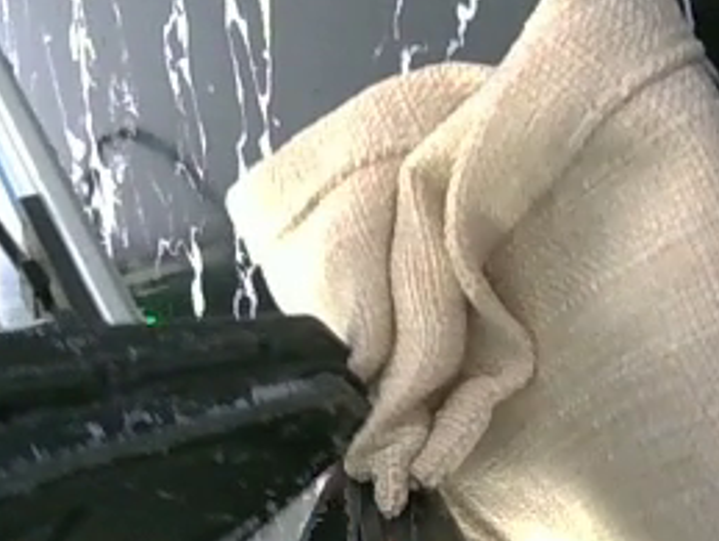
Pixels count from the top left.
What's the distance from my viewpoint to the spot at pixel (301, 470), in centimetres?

12.7 cm

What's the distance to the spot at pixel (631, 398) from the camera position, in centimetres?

12.2 cm

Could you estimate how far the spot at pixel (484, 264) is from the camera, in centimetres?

13.0 cm

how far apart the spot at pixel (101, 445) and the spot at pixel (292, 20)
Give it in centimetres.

13.3 cm

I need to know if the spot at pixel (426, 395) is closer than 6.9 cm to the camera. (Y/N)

N

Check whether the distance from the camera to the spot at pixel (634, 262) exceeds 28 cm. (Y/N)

N

